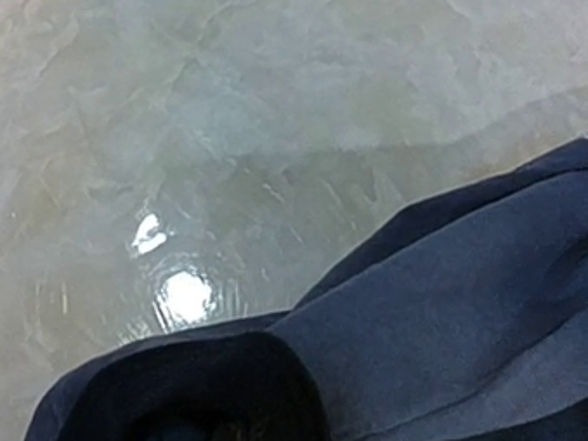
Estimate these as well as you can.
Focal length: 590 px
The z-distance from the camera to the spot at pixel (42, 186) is 22.6 cm.
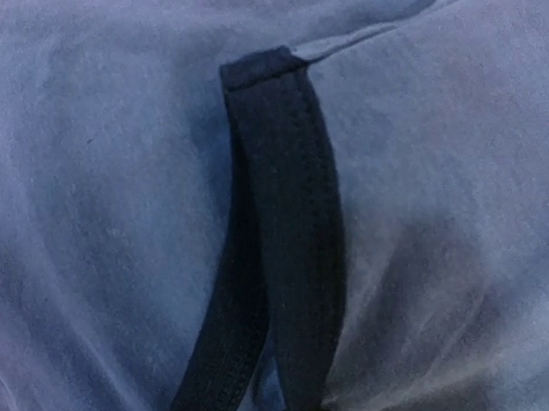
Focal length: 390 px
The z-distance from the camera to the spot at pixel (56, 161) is 11.7 cm.
